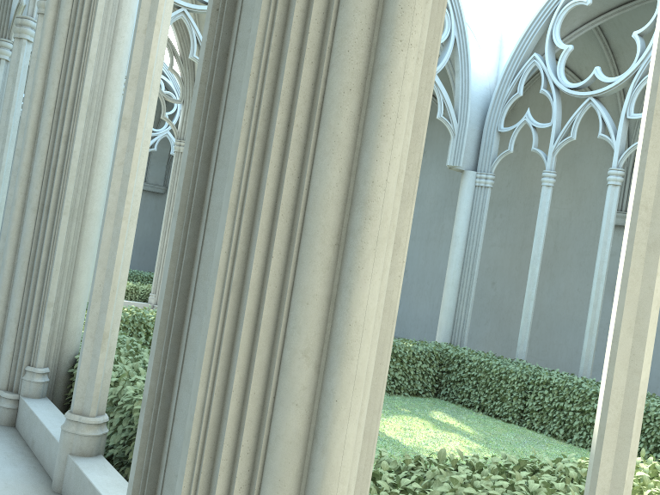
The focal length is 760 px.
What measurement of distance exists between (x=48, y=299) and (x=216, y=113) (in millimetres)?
3320

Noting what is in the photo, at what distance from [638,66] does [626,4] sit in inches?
107

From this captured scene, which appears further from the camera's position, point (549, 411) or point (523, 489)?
point (549, 411)

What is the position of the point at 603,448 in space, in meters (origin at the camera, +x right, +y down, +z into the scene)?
(1.17, 0.86, 3.32)

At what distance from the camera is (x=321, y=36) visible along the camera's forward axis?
2321 millimetres

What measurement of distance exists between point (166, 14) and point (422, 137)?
2.36 meters

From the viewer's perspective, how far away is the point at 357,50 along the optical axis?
89.5 inches

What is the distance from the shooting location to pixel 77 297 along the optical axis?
574cm

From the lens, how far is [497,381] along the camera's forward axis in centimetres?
1166

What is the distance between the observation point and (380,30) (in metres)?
2.29

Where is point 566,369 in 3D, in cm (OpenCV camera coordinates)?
(519, 269, 1704)

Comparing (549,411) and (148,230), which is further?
(148,230)

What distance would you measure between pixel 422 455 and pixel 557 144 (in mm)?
9643

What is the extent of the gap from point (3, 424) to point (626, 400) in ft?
13.8

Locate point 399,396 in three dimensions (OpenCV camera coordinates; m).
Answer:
(1.09, 2.35, 12.09)

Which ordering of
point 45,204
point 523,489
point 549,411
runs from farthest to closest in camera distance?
1. point 549,411
2. point 45,204
3. point 523,489

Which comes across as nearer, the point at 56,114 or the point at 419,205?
the point at 56,114

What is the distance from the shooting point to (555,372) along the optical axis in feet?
36.8

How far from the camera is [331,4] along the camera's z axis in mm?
2314

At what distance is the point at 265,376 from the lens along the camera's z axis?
2.29 meters

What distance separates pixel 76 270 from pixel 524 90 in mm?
15782

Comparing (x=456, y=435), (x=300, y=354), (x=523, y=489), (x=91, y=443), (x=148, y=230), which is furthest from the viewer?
(x=148, y=230)

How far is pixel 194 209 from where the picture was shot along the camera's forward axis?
2.64 meters
